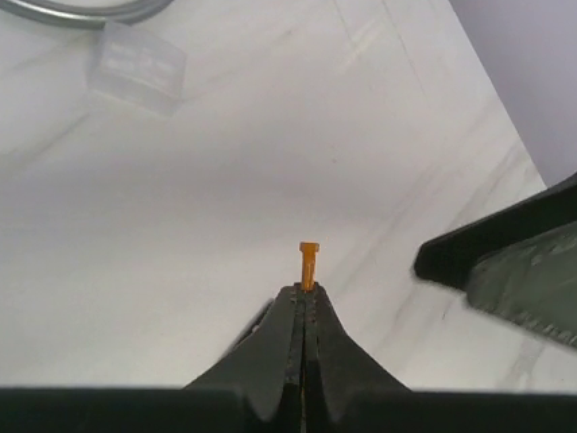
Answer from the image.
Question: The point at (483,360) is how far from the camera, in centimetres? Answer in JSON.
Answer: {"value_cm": 44.3}

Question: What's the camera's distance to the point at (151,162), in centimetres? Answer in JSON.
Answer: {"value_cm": 35.3}

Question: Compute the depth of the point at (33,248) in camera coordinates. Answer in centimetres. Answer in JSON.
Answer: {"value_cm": 28.7}

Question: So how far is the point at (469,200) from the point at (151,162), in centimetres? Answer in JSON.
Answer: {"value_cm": 33.9}

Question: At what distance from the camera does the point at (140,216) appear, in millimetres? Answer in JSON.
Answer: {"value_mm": 330}

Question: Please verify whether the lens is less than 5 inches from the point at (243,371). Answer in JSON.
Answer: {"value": true}

